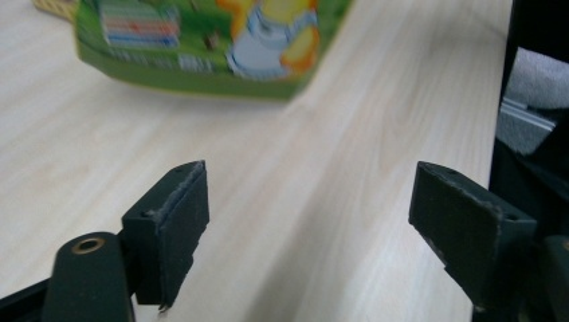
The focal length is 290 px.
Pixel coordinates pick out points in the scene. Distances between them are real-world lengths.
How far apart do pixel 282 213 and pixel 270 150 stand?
4.7 centimetres

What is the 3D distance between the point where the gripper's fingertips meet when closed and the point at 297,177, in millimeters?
79

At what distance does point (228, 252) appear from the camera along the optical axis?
163mm

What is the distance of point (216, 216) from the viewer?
0.17 m

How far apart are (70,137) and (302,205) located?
0.528 ft

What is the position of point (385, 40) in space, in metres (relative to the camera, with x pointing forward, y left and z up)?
(0.282, -0.098, 0.117)

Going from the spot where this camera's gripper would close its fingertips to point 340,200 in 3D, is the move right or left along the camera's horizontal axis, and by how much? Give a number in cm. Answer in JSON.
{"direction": "right", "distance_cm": 2.6}

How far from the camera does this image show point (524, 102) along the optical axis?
3.670 ft

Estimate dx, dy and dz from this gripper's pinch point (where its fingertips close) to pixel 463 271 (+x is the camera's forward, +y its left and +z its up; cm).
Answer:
(-4.9, -3.0, -1.7)

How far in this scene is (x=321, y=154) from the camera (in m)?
0.20

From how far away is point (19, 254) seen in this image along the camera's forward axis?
0.502 feet

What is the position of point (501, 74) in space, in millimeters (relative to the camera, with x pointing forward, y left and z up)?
(270, -203, 81)

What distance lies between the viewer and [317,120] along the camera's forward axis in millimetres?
220

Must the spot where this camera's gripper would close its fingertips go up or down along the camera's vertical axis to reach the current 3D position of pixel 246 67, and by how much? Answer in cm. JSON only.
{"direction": "up", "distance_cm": 6.5}

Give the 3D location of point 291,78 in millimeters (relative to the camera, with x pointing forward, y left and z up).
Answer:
(192, -5, 55)

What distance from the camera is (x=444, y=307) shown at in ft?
0.51

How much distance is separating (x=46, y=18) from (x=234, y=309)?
29.7 centimetres

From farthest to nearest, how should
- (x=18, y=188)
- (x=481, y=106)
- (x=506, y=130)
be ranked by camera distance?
(x=506, y=130), (x=481, y=106), (x=18, y=188)

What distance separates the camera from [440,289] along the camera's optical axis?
0.530 feet

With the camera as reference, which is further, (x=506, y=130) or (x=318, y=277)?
(x=506, y=130)

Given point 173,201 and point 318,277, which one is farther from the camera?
point 318,277

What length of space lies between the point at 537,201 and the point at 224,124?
0.28 metres

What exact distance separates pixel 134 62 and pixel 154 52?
1.4 centimetres

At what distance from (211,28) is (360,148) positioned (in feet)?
0.41

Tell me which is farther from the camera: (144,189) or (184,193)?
(144,189)

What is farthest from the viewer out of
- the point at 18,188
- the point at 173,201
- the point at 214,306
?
the point at 18,188

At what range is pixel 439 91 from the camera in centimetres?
25.0
